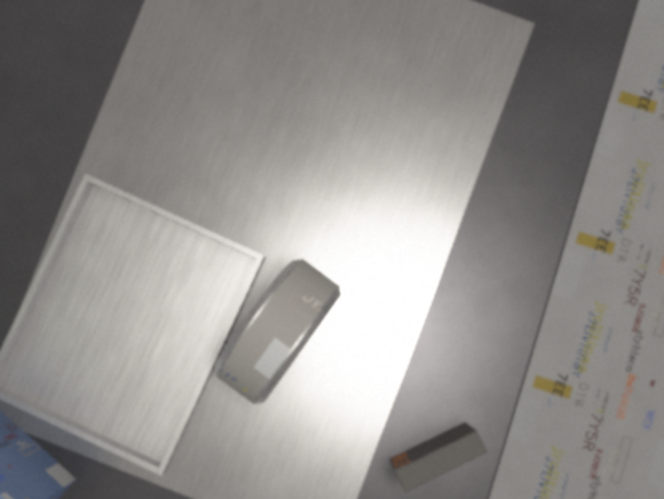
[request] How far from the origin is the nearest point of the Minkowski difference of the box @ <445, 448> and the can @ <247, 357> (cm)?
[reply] 8.5 cm
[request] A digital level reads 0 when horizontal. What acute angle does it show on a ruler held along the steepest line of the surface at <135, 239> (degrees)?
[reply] 0 degrees
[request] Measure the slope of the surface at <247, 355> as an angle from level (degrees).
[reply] 26 degrees
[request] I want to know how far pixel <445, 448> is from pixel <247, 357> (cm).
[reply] 13.1 cm
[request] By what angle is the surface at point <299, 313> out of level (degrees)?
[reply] 22 degrees
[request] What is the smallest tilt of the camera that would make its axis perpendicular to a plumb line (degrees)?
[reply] 85 degrees
